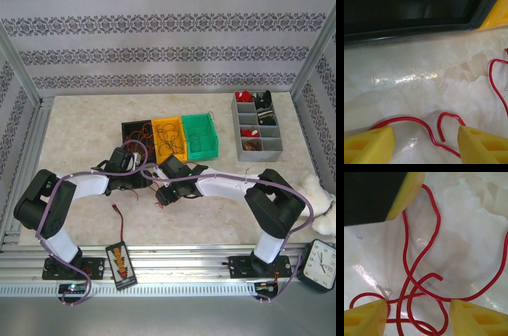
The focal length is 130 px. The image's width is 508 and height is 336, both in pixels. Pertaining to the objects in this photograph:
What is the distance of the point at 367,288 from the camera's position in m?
0.121

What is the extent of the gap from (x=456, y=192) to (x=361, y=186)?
0.086 m

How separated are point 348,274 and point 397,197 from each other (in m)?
0.098

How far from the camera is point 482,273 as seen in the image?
11.2cm

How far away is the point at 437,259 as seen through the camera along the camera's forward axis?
4.53 inches

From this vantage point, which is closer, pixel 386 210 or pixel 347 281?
pixel 386 210

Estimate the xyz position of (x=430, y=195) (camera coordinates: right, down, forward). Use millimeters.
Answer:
(4, -49, 114)

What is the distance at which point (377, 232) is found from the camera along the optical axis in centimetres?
11.9

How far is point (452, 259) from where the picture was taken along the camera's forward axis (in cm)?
11.4

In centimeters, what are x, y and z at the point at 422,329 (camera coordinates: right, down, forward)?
(-0.3, 6.4, 11.2)

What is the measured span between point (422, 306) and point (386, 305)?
1.49 inches

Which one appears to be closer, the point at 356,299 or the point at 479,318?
the point at 479,318

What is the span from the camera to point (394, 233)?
0.387ft

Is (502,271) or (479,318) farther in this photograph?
(502,271)

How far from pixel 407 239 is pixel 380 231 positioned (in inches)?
1.05

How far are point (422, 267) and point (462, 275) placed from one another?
0.034m

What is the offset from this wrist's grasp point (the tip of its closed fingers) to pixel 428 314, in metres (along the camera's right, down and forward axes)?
(0.007, 0.016, 0.024)

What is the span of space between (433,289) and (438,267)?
19 millimetres

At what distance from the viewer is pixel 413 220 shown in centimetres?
11.6

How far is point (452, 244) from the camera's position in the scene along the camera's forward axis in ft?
0.374

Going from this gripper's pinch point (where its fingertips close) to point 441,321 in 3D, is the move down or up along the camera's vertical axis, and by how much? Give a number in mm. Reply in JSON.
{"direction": "down", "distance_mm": 21}

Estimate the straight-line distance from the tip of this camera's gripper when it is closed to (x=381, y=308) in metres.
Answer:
0.026

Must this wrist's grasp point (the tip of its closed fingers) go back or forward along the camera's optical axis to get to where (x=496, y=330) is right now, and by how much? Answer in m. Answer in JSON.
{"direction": "back", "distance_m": 0.034}

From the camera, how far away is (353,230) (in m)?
0.121

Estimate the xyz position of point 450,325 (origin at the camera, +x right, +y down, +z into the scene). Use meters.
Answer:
(0.021, 0.061, 0.115)
